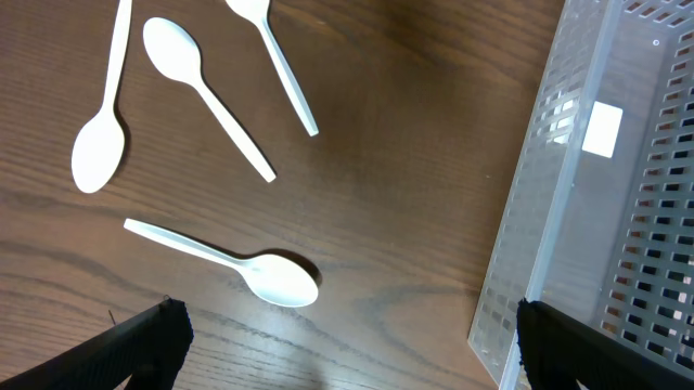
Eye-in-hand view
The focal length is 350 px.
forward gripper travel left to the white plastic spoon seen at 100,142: 19.8 centimeters
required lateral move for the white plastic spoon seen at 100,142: left
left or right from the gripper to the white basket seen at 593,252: right
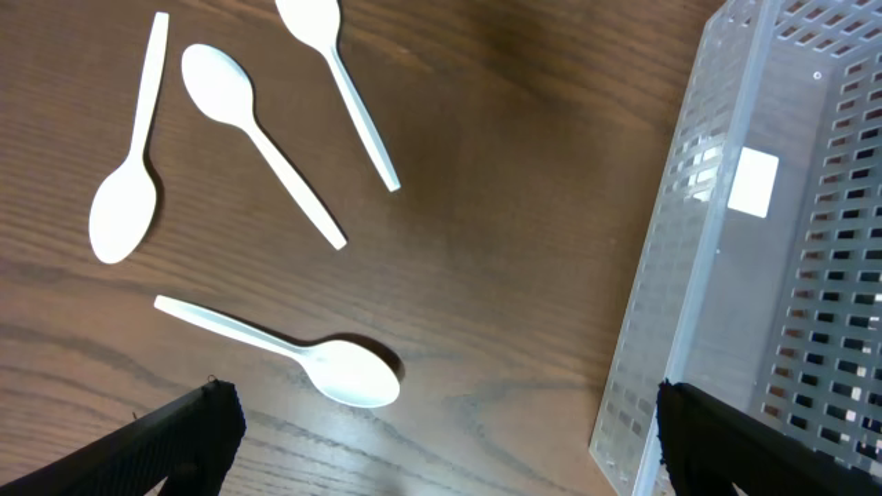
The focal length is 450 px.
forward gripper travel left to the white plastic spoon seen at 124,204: 19.4 centimeters
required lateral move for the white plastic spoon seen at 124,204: left
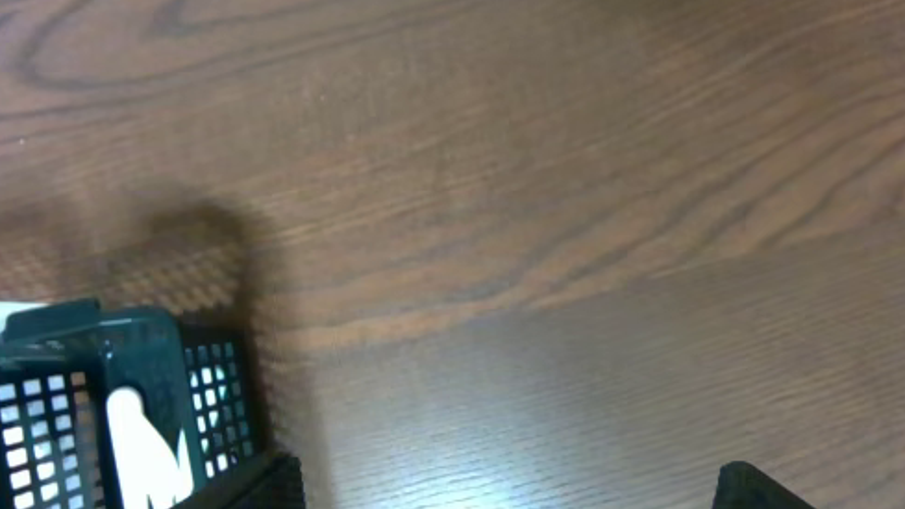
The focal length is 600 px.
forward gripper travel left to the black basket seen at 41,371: 22.9 centimeters
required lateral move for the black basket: left
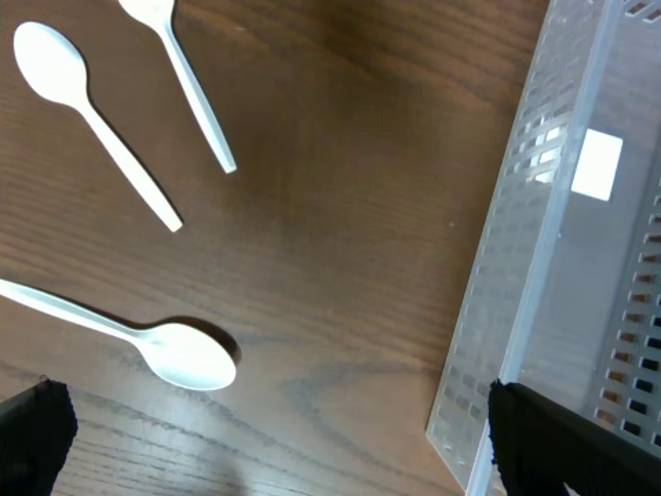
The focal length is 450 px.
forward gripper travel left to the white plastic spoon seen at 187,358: 15.8 centimeters
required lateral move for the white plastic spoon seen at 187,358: left
